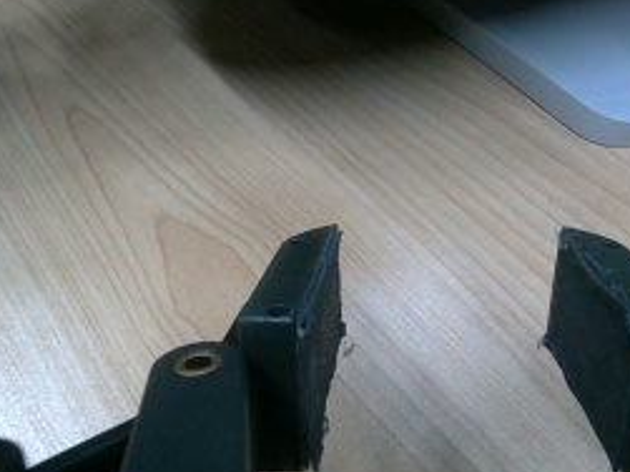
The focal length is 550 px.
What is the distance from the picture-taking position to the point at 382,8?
23.3 cm

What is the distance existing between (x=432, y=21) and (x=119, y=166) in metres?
0.14

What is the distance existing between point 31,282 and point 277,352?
0.363 feet

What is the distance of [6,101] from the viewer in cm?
19.8

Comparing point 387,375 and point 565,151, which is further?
point 565,151

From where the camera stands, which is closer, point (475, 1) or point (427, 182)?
point (427, 182)

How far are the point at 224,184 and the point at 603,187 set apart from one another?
0.13 meters

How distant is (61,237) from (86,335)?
0.03 metres

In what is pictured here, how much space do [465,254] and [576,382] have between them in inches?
2.99

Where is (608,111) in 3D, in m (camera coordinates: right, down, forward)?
(0.103, -0.044, 0.180)

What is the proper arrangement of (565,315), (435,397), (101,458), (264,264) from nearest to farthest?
(101,458) → (565,315) → (435,397) → (264,264)

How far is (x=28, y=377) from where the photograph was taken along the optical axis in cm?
14.2

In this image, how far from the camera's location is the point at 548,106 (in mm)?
195

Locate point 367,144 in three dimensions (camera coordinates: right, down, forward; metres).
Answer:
(0.019, -0.031, 0.187)

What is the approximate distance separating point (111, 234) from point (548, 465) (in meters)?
0.13

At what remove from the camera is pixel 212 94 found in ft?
0.66

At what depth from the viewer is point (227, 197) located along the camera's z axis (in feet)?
0.57

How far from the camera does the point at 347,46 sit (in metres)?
0.22

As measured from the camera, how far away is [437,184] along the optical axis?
177 mm

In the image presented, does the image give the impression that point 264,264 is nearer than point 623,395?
No

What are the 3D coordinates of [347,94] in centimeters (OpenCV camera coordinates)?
(1.3, -5.2, 20.2)

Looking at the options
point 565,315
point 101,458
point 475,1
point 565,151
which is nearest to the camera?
point 101,458

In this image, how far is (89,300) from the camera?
0.15 m
